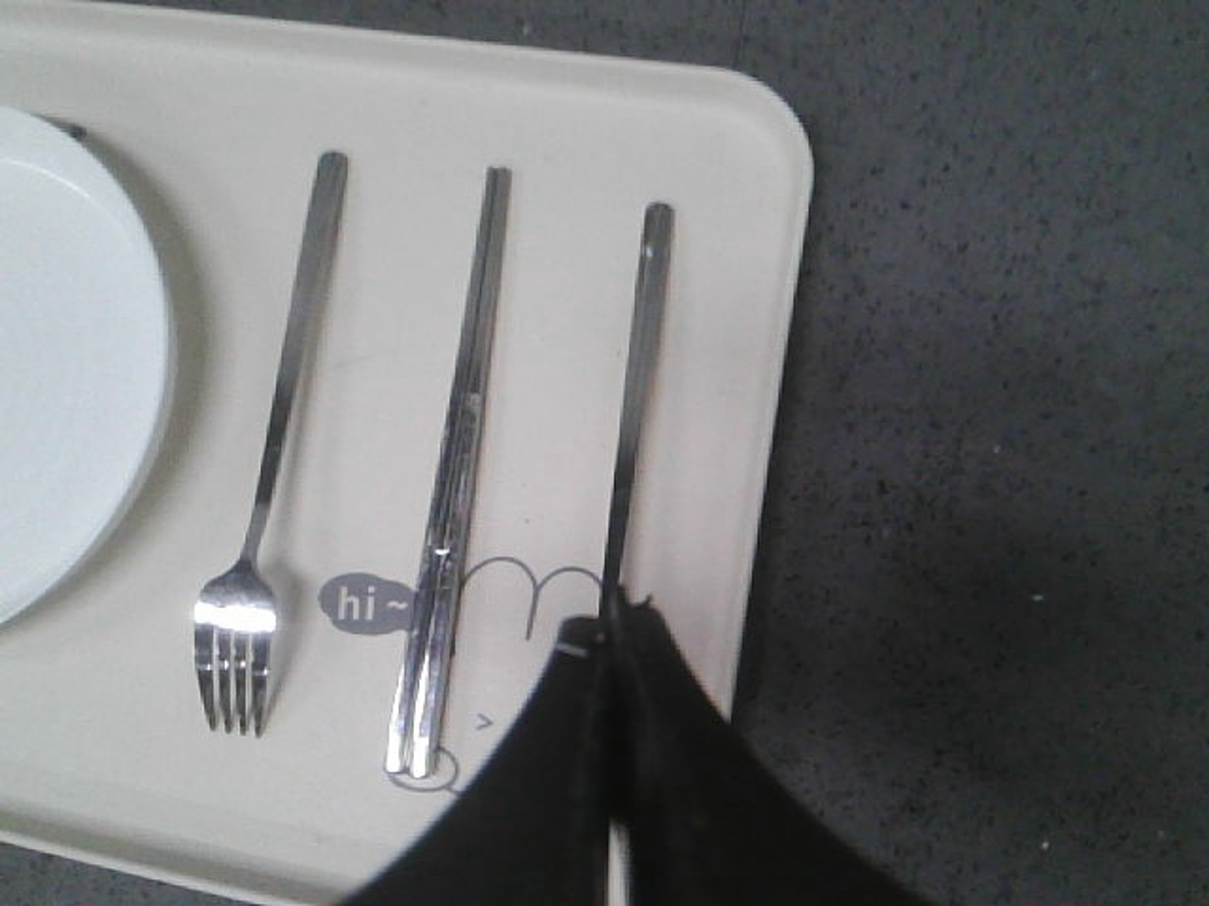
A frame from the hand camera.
Q1. To grasp the grey speech bubble at <363, 603>, what opening width is needed?
A1. Approx. 18 millimetres

Q2. Quick one: depth of the grey speech bubble at <363, 603>?
A2. Approx. 286 millimetres

Q3. Tell me how long the grey speech bubble at <363, 603> is, end to end.
A3. Approx. 28 millimetres

